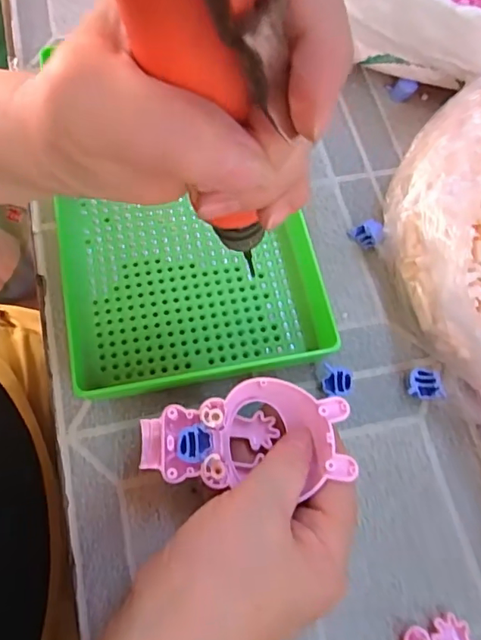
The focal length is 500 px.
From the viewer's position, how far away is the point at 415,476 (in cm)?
29.9

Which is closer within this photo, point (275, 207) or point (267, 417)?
point (275, 207)

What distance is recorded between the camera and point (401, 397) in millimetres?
314

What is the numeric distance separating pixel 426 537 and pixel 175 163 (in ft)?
0.83

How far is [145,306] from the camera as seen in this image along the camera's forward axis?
0.992ft

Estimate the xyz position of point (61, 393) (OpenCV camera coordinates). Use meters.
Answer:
(-0.108, 0.044, 0.293)

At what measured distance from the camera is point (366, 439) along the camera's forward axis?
303mm

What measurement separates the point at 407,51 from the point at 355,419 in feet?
0.84

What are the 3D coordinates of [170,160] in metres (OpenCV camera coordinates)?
(-0.019, -0.042, 0.129)

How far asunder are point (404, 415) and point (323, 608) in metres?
0.13

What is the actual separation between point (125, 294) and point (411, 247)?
0.18m

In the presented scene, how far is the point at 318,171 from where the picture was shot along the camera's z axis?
0.36 m

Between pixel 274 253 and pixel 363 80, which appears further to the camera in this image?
pixel 363 80

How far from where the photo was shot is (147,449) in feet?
0.82

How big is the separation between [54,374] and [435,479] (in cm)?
23.0

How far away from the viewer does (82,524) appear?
0.884 ft

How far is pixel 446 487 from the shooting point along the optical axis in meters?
0.30

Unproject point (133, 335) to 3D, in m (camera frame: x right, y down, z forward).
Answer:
(-0.065, 0.009, 0.296)

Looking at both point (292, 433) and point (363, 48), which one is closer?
point (292, 433)

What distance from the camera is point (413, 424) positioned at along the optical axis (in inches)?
12.19

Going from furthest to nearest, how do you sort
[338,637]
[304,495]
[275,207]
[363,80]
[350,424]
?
[363,80], [350,424], [338,637], [304,495], [275,207]

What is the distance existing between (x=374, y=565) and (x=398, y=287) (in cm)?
16.3

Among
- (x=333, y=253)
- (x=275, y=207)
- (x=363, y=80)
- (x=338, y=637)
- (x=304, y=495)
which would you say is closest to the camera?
(x=275, y=207)
